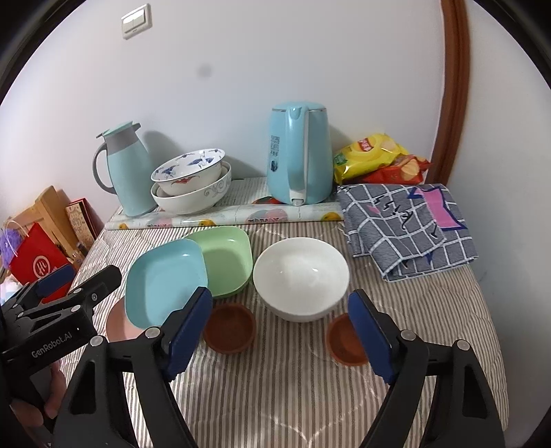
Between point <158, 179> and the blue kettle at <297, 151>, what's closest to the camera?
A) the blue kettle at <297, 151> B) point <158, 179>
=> A) the blue kettle at <297, 151>
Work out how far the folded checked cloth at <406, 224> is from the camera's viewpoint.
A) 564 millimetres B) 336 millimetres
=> B) 336 millimetres
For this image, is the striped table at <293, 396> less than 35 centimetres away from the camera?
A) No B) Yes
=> B) Yes
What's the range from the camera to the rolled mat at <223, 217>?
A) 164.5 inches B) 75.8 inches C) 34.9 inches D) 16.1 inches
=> D) 16.1 inches
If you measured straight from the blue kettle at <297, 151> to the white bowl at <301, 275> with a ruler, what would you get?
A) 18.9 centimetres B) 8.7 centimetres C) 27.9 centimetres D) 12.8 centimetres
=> A) 18.9 centimetres
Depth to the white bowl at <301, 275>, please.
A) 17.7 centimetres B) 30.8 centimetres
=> B) 30.8 centimetres
